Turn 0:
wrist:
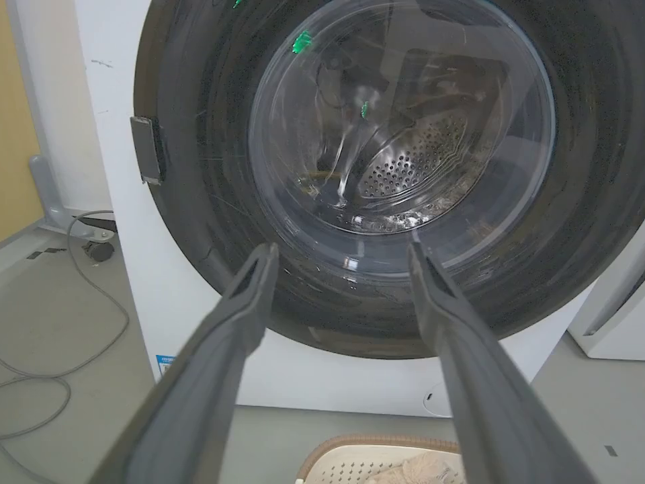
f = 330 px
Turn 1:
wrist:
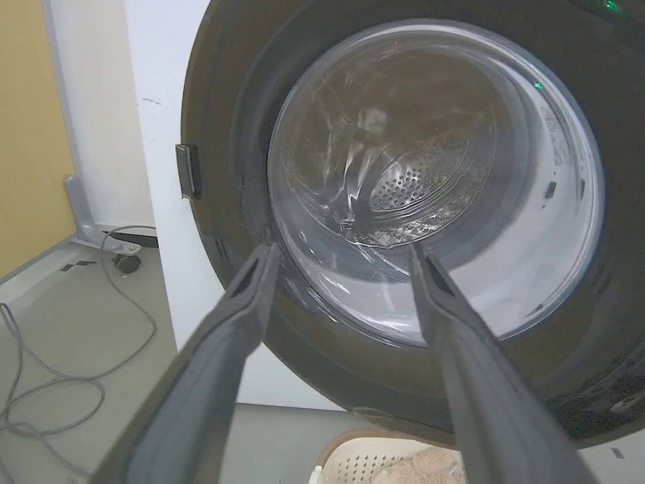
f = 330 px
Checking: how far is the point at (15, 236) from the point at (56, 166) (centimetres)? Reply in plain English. ~20.8 centimetres
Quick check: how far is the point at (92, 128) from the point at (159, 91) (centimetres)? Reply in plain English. approx 74.8 centimetres
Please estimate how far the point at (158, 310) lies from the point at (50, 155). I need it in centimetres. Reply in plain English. Just about 49.7 centimetres.
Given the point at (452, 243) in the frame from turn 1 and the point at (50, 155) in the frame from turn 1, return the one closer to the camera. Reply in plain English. The point at (452, 243) in the frame from turn 1 is closer to the camera.
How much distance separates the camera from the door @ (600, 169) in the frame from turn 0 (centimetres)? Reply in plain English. Maybe 28.2 centimetres.
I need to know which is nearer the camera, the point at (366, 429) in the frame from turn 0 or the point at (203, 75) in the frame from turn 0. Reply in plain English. The point at (203, 75) in the frame from turn 0 is the nearer one.
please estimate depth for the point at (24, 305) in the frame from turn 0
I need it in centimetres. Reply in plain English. Maybe 77.3 centimetres.
